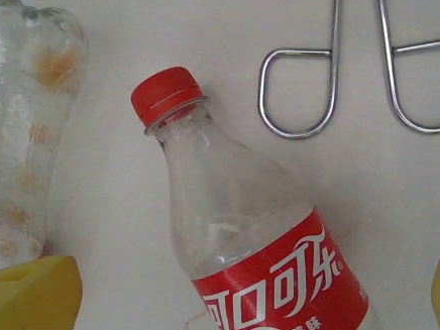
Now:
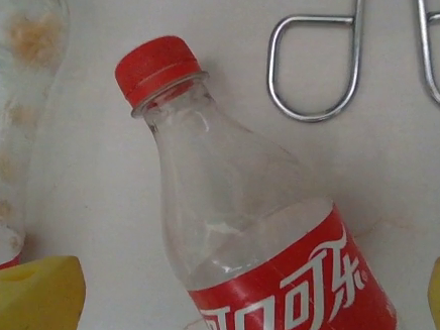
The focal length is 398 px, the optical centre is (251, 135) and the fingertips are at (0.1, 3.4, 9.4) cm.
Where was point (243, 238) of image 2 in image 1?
[239, 234]
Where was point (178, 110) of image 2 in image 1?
[183, 129]
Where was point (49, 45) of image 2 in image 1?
[73, 74]
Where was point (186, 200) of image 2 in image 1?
[191, 204]
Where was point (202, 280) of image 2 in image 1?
[204, 270]
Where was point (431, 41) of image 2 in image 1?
[395, 71]
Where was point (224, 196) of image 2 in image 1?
[223, 200]
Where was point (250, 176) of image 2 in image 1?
[245, 184]
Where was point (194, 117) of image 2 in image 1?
[196, 134]
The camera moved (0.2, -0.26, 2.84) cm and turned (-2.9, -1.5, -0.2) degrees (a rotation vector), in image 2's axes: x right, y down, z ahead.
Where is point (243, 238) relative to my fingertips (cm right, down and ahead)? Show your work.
In image 1: (239, 234)
Lens distortion: small
Corrected for the turn = (239, 234) rotated by (2.9, 1.5, 0.2) degrees = (249, 213)
Disparity in y = 213 − 238 = -25 px
Pixels from centre = 213 − 135 = 78 px
Depth = (focal length × move down − pixels from centre × move ahead) / disparity = (398 × (-0.26) − 78 × 2.84) / (-25) = (-103.48 − 221.52) / (-25) = -325 / (-25) = 13.0 cm
Right of the camera = (x − centre x) × depth / focal length = (243 − 251) × 13.0 / 398 = -0.3 cm
Down from the camera = (y − centre y) × depth / focal length = (238 − 135) × 13.0 / 398 = 3.4 cm
From the fingertips = (right, down, depth) − fingertips = (-0.3, 3.4, 13.0) − (0.1, 3.4, 9.4) = (-0.4, 0.0, 3.6) cm
Between the fingers? no
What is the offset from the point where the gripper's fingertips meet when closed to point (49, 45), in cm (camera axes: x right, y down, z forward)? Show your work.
In image 1: (73, 74)
Lens distortion: small
Corrected for the turn = (73, 74) rotated by (2.9, 1.5, 0.2) degrees = (84, 53)
Disparity in x = 84 − 49 = 35 px
Pixels from centre = 84 − 251 = -167 px
Depth = (focal length × move right − pixels from centre × move ahead) / disparity = (398 × 0.2 − (-167) × 2.84) / 35 = (79.6 − (-474.28)) / 35 = 553.88 / 35 = 15.8 cm
Right of the camera = (x − centre x) × depth / focal length = (49 − 251) × 15.8 / 398 = -8.0 cm
Down from the camera = (y − centre y) × depth / focal length = (45 − 135) × 15.8 / 398 = -3.6 cm
From the fingertips = (right, down, depth) − fingertips = (-8.0, -3.6, 15.8) − (0.1, 3.4, 9.4) = (-8.1, -7.0, 6.4) cm
Between the fingers? no
